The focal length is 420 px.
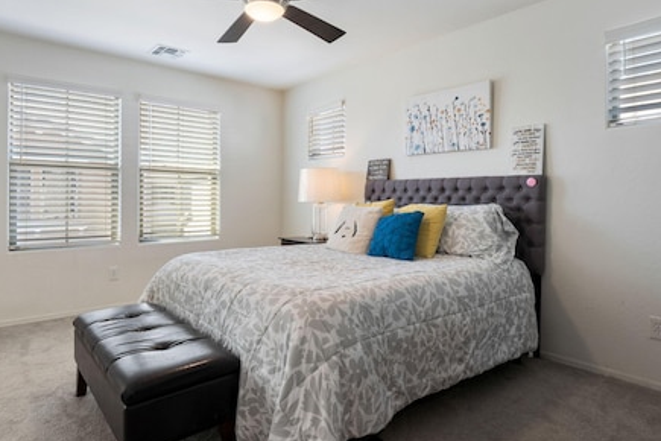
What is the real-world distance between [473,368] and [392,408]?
0.68 meters

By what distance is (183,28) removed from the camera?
127 inches

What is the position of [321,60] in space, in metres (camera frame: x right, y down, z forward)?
(-0.10, -1.60, 4.11)

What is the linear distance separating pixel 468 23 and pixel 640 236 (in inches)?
75.3

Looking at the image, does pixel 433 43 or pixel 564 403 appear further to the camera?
pixel 433 43

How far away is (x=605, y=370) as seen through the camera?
2.91m

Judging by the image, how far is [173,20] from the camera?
3082mm

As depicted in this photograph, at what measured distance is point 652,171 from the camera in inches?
104

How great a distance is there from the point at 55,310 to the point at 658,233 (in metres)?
4.56

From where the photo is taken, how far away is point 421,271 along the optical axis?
237cm

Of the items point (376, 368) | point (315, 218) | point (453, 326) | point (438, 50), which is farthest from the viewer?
point (315, 218)

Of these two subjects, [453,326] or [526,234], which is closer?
[453,326]

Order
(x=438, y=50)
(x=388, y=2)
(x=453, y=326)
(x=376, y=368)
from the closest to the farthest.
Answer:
(x=376, y=368)
(x=453, y=326)
(x=388, y=2)
(x=438, y=50)

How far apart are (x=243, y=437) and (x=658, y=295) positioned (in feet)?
8.11

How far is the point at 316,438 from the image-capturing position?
5.14 feet

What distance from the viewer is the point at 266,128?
5.14m

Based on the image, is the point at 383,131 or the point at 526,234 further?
the point at 383,131

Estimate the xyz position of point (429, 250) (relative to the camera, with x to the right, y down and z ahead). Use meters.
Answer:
(0.65, 0.19, 2.94)

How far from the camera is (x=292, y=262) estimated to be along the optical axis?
2.61 m

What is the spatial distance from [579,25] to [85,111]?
13.3 feet

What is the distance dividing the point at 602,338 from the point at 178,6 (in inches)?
142

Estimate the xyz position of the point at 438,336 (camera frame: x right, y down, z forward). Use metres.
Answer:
(0.52, 0.57, 2.20)

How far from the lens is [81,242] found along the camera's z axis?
12.5 feet
